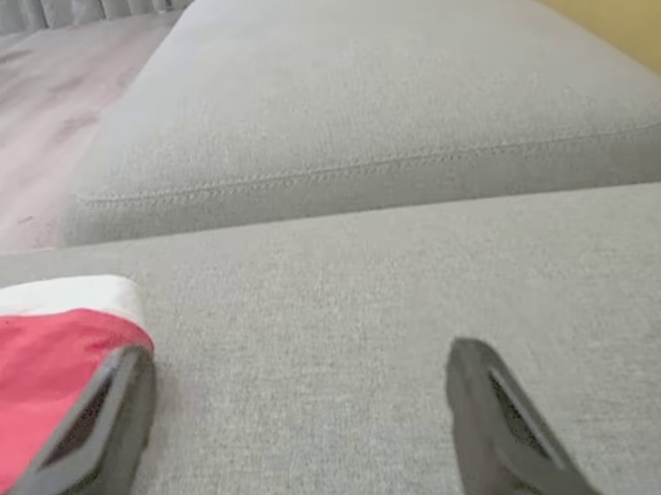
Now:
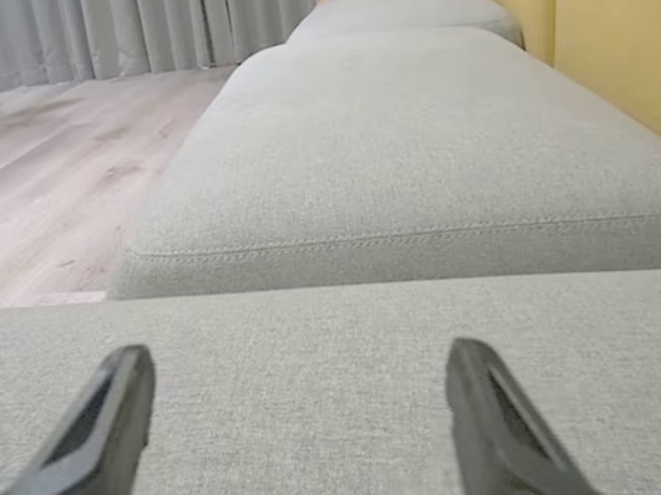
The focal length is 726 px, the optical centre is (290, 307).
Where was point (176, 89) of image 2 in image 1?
[132, 34]
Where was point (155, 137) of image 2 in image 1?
[112, 86]
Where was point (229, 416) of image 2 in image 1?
[164, 360]
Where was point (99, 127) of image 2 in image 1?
[54, 78]
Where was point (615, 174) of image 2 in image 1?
[579, 92]
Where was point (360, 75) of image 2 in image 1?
[315, 5]
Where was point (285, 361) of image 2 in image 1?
[227, 299]
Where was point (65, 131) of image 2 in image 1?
[19, 84]
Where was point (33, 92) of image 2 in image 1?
out of view
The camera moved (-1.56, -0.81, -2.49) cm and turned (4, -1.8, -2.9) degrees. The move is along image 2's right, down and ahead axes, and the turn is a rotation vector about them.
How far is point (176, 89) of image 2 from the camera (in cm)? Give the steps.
In image 1: (132, 34)
Lens distortion: small
Without the rotation = (132, 34) rotated by (-4, 1.8, 2.9) degrees = (171, 85)
Disparity in x = 171 − 176 = -5 px, too small to triangulate
Depth ≈ 321.6 cm
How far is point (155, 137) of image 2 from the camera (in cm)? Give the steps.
In image 1: (112, 86)
Lens distortion: small
Without the rotation = (112, 86) rotated by (-4, 1.8, 2.9) degrees = (149, 134)
Disparity in x = 149 − 155 = -6 px, too small to triangulate
Depth ≈ 247.7 cm
